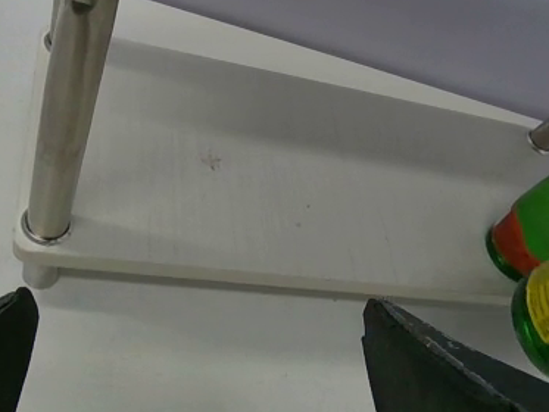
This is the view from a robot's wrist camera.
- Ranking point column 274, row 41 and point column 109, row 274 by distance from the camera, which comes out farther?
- point column 274, row 41
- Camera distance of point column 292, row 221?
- approximately 0.420 meters
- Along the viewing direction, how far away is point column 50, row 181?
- approximately 0.290 meters
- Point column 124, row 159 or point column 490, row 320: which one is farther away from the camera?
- point column 490, row 320
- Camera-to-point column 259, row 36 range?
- approximately 0.626 meters
